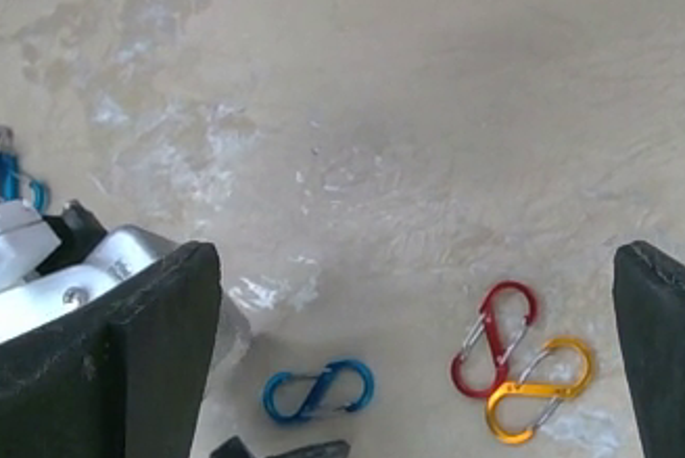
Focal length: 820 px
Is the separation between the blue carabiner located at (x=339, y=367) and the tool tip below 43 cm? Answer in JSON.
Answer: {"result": true}
